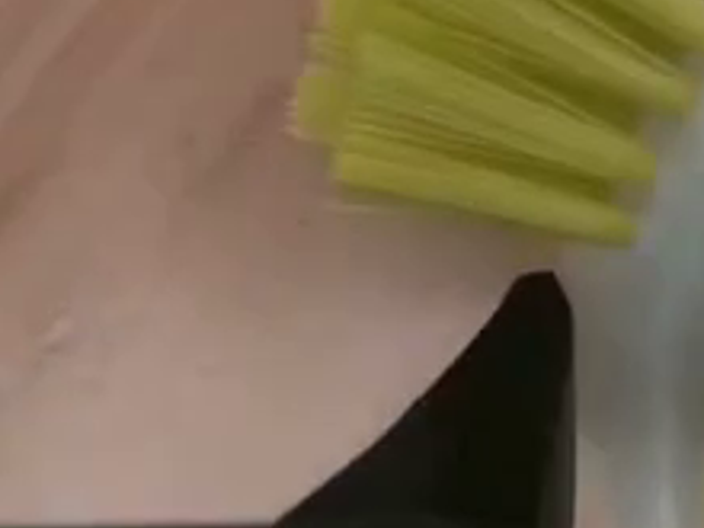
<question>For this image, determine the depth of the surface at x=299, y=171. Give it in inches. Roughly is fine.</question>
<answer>About 4 in</answer>
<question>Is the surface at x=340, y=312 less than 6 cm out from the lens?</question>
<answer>No</answer>
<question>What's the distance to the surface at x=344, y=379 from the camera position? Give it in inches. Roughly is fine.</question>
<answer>About 5 in</answer>
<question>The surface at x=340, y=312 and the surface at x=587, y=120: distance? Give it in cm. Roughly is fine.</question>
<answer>About 4 cm</answer>
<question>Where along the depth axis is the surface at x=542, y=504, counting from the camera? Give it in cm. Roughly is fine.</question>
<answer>About 7 cm</answer>
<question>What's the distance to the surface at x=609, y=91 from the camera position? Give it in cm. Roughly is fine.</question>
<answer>About 9 cm</answer>
